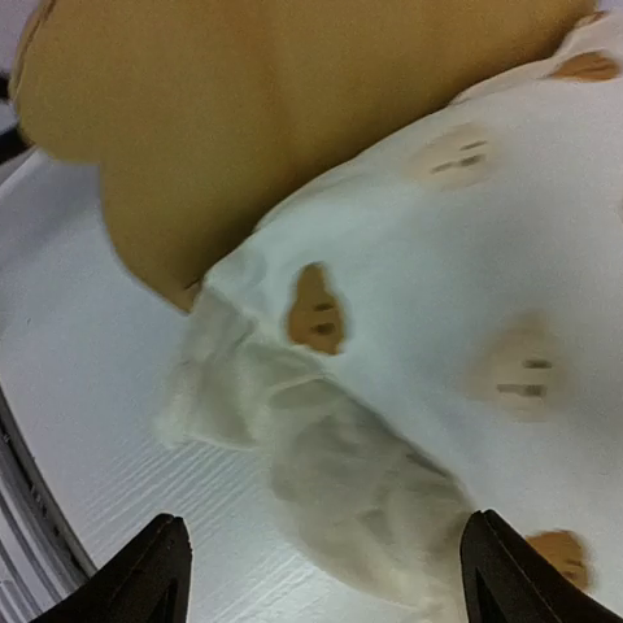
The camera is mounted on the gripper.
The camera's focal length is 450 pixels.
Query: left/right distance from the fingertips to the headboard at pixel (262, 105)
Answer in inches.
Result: 1.0 inches to the left
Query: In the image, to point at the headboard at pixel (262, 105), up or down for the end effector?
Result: Up
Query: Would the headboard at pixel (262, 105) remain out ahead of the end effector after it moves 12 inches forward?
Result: No
